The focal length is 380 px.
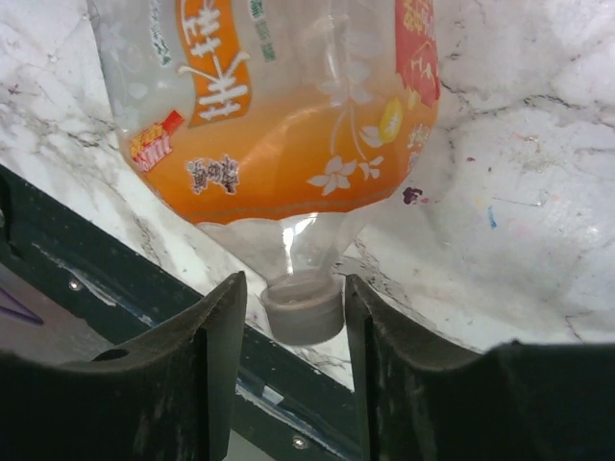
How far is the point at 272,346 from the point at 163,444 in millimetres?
197

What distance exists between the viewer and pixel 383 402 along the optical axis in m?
0.075

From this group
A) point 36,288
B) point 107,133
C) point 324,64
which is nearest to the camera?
point 324,64

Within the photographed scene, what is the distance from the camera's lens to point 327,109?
100 millimetres

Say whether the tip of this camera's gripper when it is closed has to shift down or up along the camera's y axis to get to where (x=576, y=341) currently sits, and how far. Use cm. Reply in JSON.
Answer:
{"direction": "down", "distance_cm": 3.0}

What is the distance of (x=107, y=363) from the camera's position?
0.065 m

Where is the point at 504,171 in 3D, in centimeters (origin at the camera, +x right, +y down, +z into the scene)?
(8.0, -2.6, 15.6)

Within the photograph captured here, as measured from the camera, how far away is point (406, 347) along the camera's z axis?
0.076 metres

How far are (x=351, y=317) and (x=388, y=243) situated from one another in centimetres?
7.1

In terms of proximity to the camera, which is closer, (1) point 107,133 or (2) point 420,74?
(2) point 420,74

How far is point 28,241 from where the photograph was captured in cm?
34.7

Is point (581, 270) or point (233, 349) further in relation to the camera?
point (581, 270)

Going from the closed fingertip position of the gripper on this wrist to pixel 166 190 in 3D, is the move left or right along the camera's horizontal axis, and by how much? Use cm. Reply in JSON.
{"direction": "left", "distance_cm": 3.9}

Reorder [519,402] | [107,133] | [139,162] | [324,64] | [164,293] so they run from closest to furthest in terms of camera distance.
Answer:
[519,402] < [324,64] < [139,162] < [107,133] < [164,293]

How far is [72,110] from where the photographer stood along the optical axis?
0.252 meters

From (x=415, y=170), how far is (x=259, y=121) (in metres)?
0.092

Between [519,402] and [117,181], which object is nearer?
[519,402]

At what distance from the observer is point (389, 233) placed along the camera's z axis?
0.622ft

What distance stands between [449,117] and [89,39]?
210mm

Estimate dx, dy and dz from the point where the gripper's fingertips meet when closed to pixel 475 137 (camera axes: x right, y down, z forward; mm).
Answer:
(74, -59, 6)

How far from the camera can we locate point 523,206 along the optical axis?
158 millimetres

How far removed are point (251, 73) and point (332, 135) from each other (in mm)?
27

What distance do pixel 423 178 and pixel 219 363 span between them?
11.8cm

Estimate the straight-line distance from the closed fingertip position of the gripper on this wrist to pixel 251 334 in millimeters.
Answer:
135

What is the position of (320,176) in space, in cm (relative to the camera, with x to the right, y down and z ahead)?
(0.3, -1.6, 10.7)

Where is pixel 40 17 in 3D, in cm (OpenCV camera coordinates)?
(-16.6, -13.3, 23.0)

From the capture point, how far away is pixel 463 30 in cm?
14.2
